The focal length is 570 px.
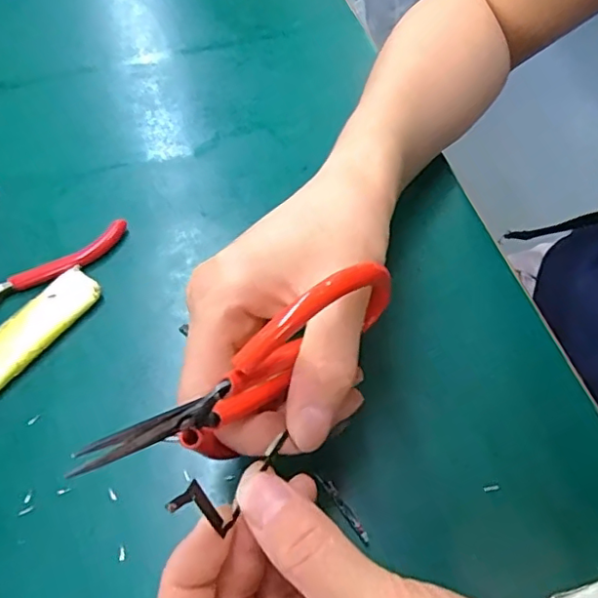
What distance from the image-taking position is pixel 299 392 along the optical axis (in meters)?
0.195

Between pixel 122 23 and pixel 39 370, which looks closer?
pixel 39 370

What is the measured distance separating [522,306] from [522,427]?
0.063m

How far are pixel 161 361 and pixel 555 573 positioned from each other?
0.635 ft

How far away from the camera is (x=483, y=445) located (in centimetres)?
26.6

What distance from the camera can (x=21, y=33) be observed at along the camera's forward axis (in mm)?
417

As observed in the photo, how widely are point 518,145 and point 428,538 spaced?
405 millimetres

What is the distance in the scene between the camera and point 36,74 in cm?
40.0

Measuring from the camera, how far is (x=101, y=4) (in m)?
0.444

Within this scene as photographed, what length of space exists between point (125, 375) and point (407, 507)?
145 millimetres

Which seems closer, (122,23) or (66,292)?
(66,292)

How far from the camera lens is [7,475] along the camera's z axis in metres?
0.261

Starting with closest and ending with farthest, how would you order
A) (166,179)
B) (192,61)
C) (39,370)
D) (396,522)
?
(396,522), (39,370), (166,179), (192,61)

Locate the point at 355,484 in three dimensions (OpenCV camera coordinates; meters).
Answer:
(0.024, 0.078, 0.256)

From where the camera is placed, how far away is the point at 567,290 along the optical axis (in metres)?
0.409

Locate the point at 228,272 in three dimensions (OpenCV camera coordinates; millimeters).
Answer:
(-25, -10, 200)

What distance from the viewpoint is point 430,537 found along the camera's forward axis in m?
0.246

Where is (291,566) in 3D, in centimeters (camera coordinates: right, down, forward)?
(-0.2, 7.3, 16.6)

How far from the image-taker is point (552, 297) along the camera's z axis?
0.424 meters

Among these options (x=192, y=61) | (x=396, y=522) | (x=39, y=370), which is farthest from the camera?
(x=192, y=61)

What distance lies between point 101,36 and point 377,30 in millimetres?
536

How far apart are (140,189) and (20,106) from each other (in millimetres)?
124
